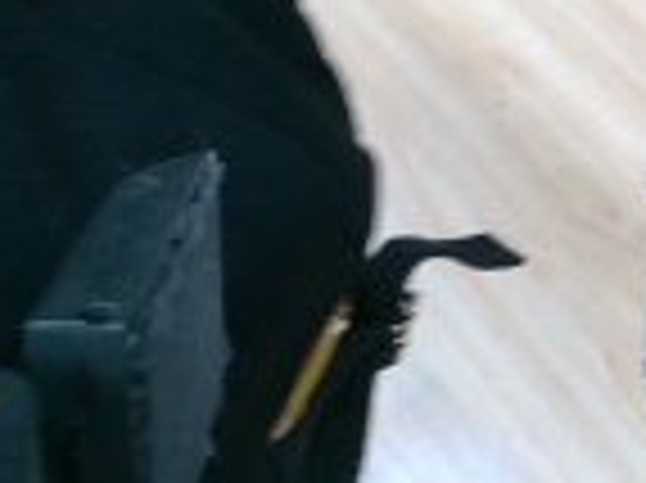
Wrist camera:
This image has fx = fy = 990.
range point x=562, y=15 to the thin black strap at x=345, y=408	0.307 m
sensor-to-thin black strap at x=345, y=408 distance	0.244 m
depth to point x=562, y=2	0.487 m
est. distance point x=88, y=476 to point x=323, y=426	0.171 m
point x=562, y=15 vs point x=74, y=453 closest	point x=74, y=453
point x=88, y=476 depth value	0.076 m
point x=323, y=426 z-depth	0.243 m
point x=417, y=56 depth (from camera)	0.469 m
